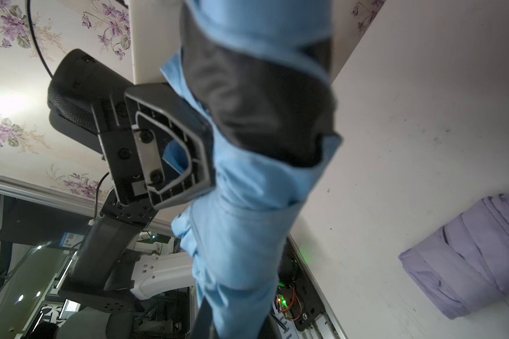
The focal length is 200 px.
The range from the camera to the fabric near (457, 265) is 20.6 centimeters.
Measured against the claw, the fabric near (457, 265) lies right.
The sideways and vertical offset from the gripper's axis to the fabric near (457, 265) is 23.6 centimeters to the right and 8.0 centimeters down.
